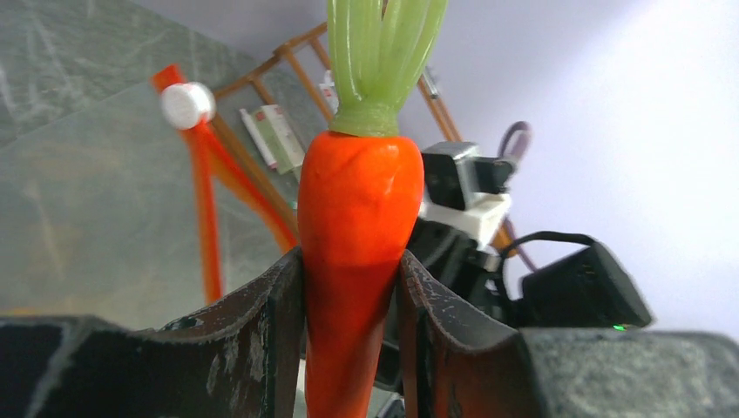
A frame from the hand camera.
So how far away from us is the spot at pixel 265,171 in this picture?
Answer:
0.610 m
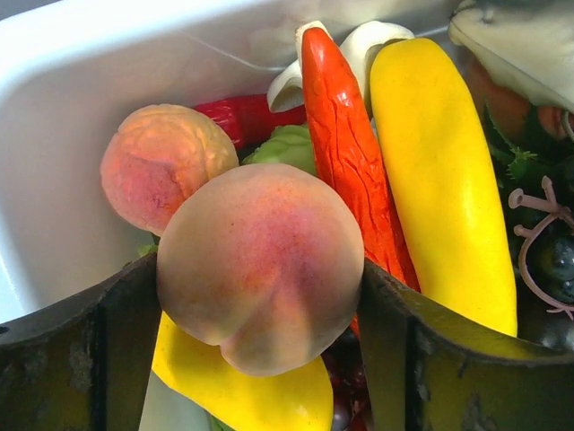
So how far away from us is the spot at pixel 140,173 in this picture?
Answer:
0.148 m
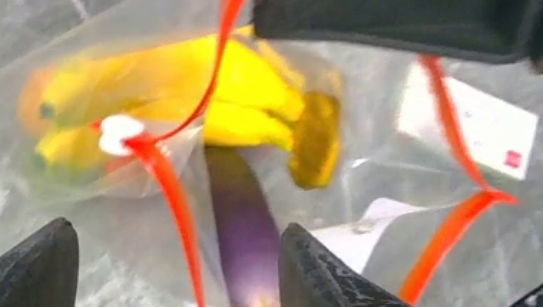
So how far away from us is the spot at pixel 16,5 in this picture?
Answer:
0.430 m
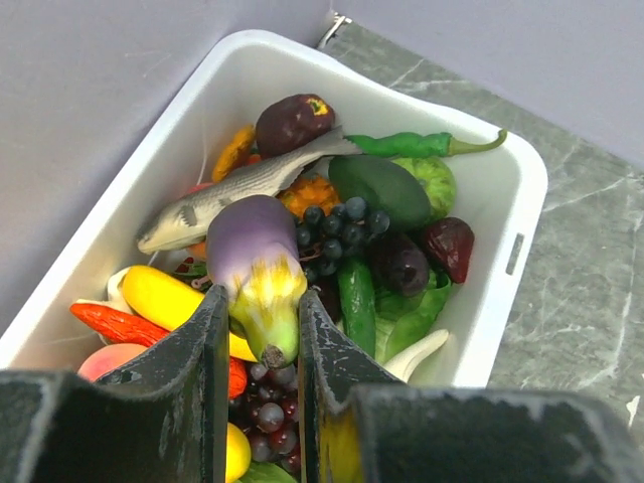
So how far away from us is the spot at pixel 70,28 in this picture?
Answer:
0.247 m
